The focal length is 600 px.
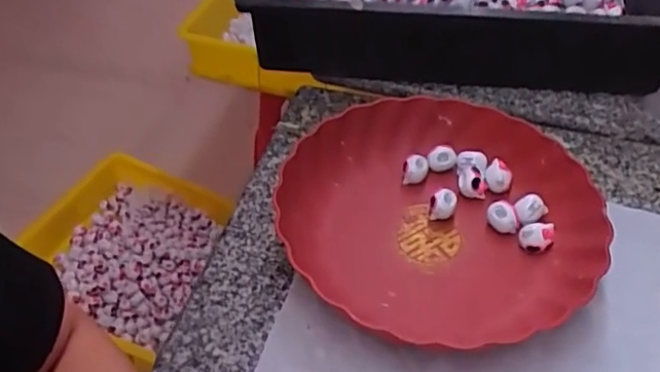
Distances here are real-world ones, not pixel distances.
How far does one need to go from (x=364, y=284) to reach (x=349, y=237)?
0.142 ft

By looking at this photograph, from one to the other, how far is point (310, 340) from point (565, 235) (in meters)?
0.214

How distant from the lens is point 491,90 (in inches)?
24.57

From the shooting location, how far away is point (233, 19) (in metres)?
1.128

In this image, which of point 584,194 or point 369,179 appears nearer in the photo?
point 584,194

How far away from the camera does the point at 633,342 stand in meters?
0.432

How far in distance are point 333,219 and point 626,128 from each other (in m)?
0.311

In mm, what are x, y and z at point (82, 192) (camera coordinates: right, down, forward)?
(-569, 15, 1394)

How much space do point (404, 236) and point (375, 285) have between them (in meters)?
0.051

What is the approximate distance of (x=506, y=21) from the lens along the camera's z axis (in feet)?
1.832

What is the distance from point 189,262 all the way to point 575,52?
88.8 centimetres

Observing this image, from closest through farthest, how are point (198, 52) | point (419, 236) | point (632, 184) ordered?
point (419, 236), point (632, 184), point (198, 52)

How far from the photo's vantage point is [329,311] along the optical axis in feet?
1.445

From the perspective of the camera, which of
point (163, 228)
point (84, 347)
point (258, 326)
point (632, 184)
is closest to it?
point (84, 347)

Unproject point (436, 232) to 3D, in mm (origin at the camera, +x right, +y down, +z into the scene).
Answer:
(87, 38, 493)

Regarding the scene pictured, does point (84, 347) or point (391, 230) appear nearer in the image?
point (84, 347)

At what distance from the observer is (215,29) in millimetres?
1157

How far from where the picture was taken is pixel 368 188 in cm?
52.6

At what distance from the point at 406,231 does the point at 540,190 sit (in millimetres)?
119

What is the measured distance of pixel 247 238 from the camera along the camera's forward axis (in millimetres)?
492

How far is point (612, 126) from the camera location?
0.589 meters

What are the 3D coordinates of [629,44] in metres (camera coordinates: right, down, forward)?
(0.281, -0.132, 0.564)

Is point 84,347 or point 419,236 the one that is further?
point 419,236
